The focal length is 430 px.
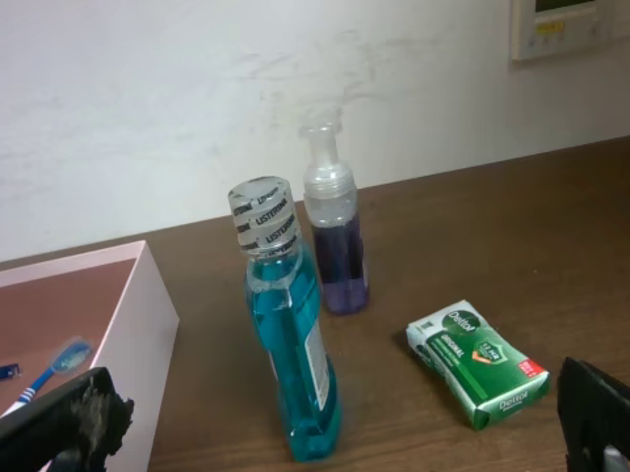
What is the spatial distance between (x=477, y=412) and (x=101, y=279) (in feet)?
1.064

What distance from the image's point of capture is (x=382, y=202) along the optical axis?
22.64 inches

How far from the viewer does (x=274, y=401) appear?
1.035ft

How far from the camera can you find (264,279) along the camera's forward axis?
0.214m

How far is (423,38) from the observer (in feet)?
1.750

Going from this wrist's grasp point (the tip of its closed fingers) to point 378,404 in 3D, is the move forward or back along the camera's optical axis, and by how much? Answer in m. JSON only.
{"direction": "forward", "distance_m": 0.202}

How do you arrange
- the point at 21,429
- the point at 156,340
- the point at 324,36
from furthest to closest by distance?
the point at 324,36
the point at 156,340
the point at 21,429

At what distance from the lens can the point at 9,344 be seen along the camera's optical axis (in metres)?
0.405

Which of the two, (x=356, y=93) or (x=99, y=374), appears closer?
(x=99, y=374)

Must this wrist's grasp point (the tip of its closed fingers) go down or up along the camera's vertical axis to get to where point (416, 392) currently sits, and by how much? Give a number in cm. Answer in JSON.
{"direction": "down", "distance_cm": 7.6}

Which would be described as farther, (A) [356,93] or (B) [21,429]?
(A) [356,93]

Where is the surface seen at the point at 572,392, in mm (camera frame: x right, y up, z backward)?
(52, -32, -85)

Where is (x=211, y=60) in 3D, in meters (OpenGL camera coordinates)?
(-0.129, 0.220, -0.533)

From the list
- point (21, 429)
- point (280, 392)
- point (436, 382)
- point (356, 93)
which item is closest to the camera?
point (21, 429)

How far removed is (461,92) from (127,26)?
43.0cm

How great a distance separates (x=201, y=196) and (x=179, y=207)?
1.53 inches

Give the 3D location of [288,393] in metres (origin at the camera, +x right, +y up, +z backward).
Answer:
(-0.015, -0.090, -0.243)

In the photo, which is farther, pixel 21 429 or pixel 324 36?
pixel 324 36

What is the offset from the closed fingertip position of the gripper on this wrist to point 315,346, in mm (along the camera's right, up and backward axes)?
(0, -27, -141)

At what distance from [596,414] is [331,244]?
281mm

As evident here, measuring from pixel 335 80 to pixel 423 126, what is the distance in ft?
0.453

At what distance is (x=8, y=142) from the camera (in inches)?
22.19

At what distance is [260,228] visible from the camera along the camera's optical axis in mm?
203

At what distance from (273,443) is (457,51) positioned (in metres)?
0.504

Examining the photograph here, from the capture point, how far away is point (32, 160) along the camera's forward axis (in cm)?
57.8

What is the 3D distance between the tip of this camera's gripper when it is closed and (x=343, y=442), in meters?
0.207

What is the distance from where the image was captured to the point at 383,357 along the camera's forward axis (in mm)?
334
